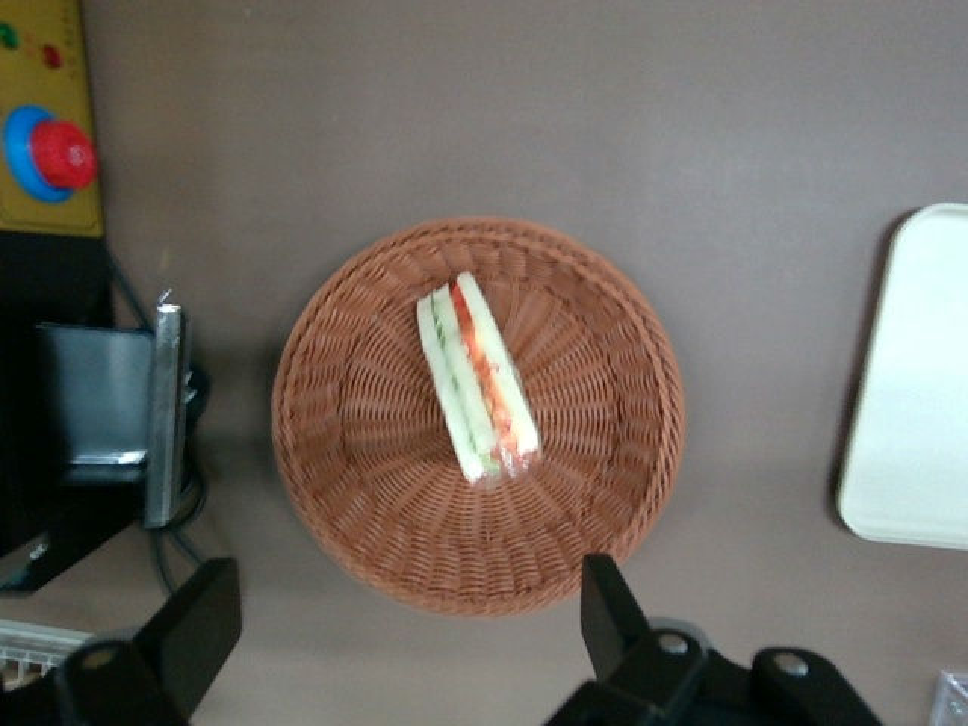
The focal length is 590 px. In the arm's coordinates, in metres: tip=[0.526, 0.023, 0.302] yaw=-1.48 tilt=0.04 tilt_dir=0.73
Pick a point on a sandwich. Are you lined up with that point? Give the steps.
Sandwich: at (477, 378)
Where the gripper would land: (474, 415)
Offset right in the picture ≈ 0.002 m
Offset up in the picture ≈ 0.019 m
Picture right, in the arm's axes = (cos(yaw), sin(yaw)) = (cos(-1.48), sin(-1.48)) = (0.091, -0.996)
Picture up, in the arm's axes = (-sin(yaw), cos(yaw)) = (0.996, 0.091)
Move = offset right * picture right + offset up * picture up = 0.002 * (0.091, -0.996) + 0.019 * (0.996, 0.091) = (0.019, 0.000) m
Goal = tip + move = (0.526, 0.023) + (0.019, 0.000) = (0.545, 0.023) m
Distance to move = sqrt(0.019^2 + 0.000^2) = 0.019 m
Lined up (within 0.02 m)? 0.019 < 0.02, so yes
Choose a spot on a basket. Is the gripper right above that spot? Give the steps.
Basket: at (604, 499)
Where the gripper would land: (474, 415)
Offset right in the picture ≈ 0.095 m
Offset up in the picture ≈ -0.088 m
Picture right, in the arm's axes = (cos(yaw), sin(yaw)) = (cos(-1.48), sin(-1.48)) = (0.091, -0.996)
Picture up, in the arm's axes = (-sin(yaw), cos(yaw)) = (0.996, 0.091)
Move = offset right * picture right + offset up * picture up = 0.095 * (0.091, -0.996) + (-0.088) * (0.996, 0.091) = (-0.079, -0.103) m
Goal = tip + move = (0.526, 0.023) + (-0.079, -0.103) = (0.447, -0.080) m
Distance to move = sqrt((-0.079)^2 + (-0.103)^2) = 0.130 m
Lined up (within 0.02 m)? 0.130 >= 0.02, so no
